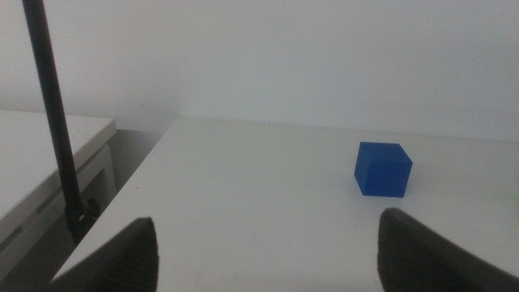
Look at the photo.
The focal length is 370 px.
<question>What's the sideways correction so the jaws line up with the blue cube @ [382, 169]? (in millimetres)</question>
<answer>145 millimetres right or so.</answer>
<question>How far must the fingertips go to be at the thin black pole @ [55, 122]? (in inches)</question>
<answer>Distance is 16.1 inches.</answer>
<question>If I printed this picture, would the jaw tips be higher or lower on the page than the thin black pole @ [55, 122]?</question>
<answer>The jaw tips are lower in the picture.</answer>
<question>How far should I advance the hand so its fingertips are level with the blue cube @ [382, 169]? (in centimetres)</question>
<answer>About 30.4 centimetres, forward only.</answer>
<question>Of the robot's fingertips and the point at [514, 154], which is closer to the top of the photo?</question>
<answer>The point at [514, 154] is nearer the top of the photo than the robot's fingertips.</answer>
